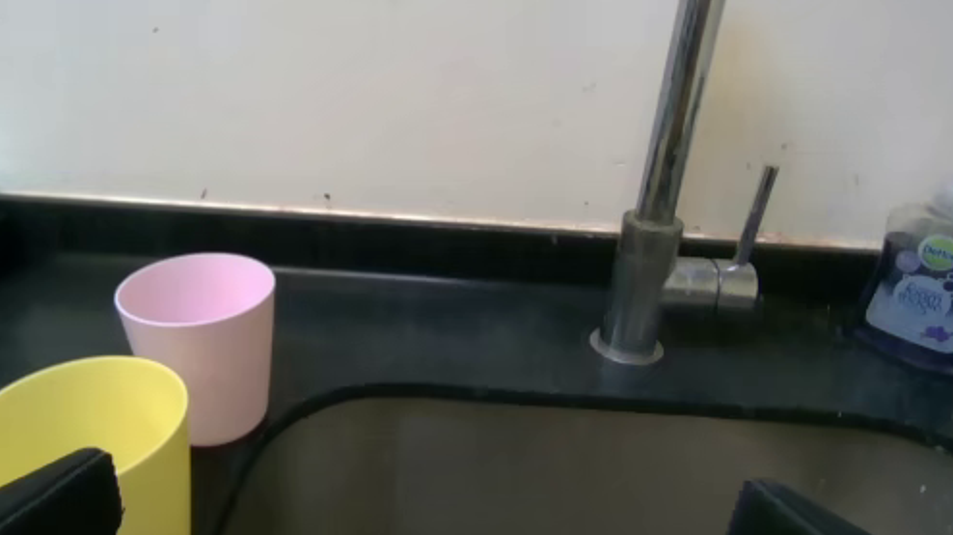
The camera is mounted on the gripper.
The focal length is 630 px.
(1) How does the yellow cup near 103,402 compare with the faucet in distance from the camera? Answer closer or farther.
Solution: closer
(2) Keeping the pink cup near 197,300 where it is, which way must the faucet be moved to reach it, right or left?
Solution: left
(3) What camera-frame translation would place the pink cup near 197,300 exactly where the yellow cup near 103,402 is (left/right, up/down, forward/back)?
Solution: left: 1.3 cm, then down: 4.0 cm, then back: 7.6 cm
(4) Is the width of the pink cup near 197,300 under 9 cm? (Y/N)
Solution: Y
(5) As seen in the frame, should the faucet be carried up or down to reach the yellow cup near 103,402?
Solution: down
